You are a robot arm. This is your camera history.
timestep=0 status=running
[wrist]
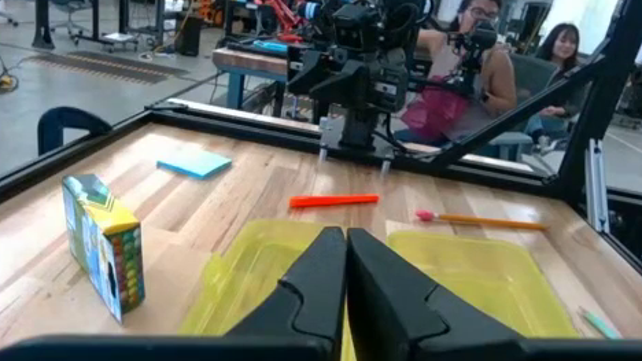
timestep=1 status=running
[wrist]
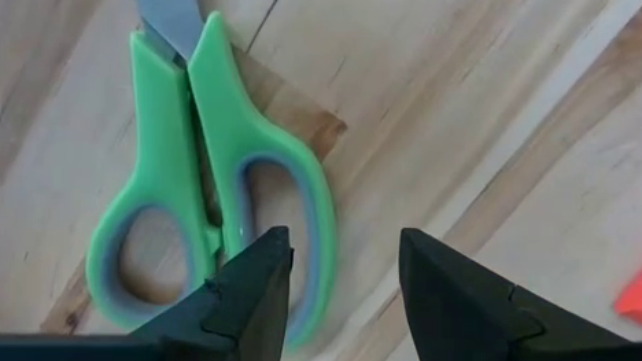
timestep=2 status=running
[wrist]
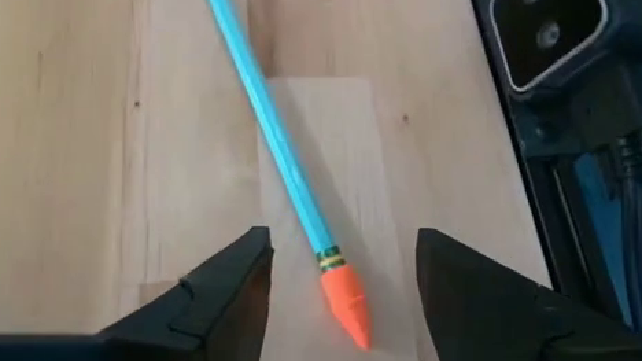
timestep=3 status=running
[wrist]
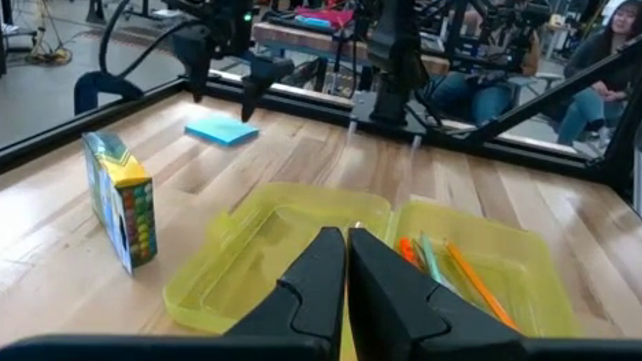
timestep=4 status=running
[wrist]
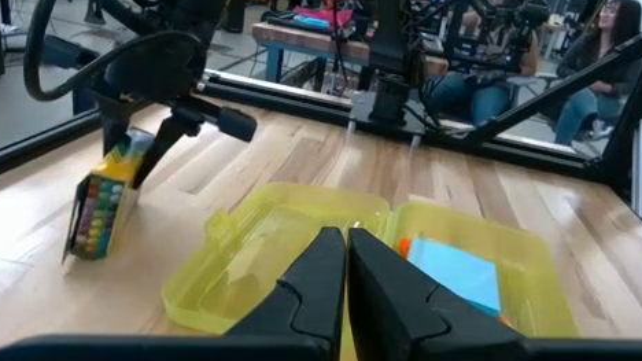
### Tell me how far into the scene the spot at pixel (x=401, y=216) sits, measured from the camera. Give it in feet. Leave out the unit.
1.6

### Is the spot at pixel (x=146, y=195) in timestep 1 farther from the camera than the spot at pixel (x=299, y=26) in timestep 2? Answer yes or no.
no

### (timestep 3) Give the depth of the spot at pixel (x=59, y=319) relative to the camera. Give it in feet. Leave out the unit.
1.0

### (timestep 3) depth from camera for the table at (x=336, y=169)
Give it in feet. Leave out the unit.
1.9

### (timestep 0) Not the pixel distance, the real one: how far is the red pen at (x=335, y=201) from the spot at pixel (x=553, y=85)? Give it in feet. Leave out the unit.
1.3

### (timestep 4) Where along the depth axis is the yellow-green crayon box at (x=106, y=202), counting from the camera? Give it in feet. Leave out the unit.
1.1

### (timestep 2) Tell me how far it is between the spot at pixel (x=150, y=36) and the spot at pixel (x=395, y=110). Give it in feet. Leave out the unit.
0.3

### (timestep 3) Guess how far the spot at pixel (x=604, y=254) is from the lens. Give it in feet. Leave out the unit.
1.6

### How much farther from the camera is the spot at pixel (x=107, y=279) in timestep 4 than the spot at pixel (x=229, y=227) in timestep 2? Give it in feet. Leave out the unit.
0.6

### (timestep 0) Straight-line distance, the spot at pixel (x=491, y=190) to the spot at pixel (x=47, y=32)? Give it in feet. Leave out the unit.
15.0

